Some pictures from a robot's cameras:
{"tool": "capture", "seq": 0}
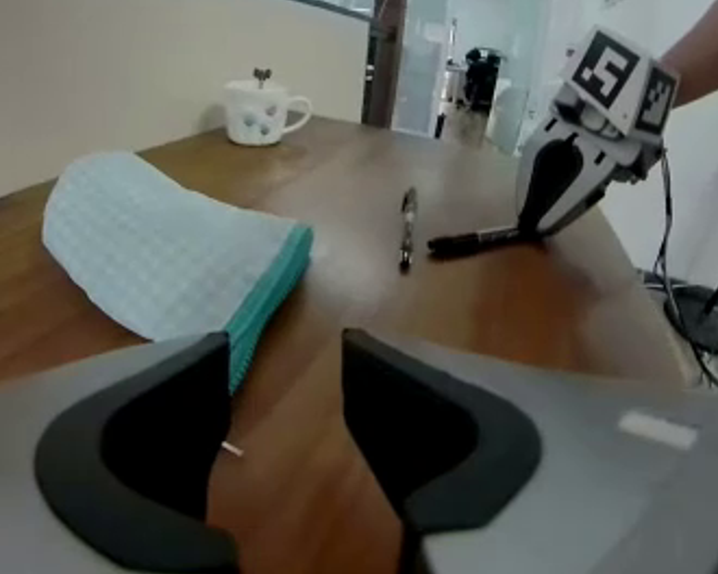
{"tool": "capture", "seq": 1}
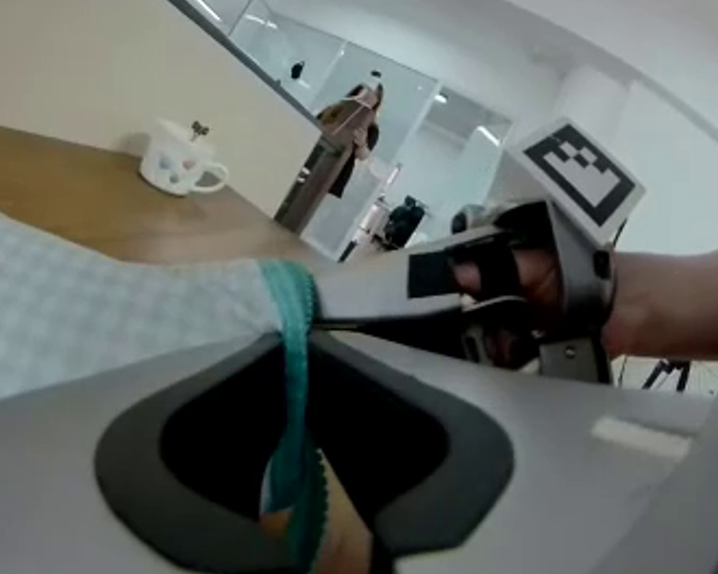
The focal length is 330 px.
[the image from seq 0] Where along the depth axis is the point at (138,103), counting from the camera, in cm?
That's 31.7 cm.
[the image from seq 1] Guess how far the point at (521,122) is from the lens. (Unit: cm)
Somewhere near 308.3 cm.
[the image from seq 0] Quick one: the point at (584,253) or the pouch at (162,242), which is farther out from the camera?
My answer is the point at (584,253).
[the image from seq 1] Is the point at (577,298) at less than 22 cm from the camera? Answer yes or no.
Yes.
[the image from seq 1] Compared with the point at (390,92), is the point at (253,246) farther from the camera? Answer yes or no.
No.
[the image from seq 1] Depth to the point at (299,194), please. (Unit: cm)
Looks like 162.7 cm.
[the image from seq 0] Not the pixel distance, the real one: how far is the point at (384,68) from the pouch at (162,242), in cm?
Approximately 164.0 cm.
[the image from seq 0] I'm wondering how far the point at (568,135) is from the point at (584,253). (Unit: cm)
approx 11.5 cm
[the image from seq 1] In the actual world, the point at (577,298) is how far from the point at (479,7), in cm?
Just about 220.0 cm.
